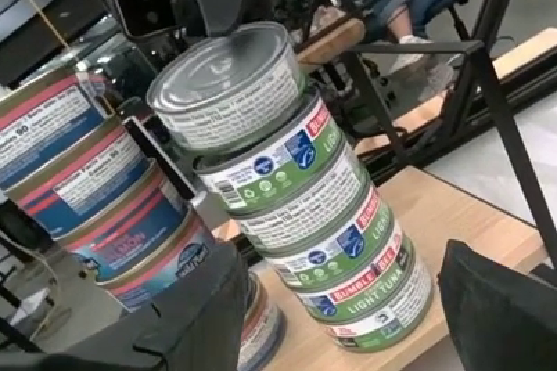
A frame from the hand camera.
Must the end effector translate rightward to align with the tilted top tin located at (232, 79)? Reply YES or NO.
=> NO
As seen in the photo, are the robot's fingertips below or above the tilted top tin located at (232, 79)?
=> In the photo, the robot's fingertips are below the tilted top tin located at (232, 79).
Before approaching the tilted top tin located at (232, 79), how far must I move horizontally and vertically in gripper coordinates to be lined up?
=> Go 4.5 centimetres left and 3.1 centimetres up.
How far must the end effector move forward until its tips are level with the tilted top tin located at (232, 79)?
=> 13.0 centimetres in the pointing direction.
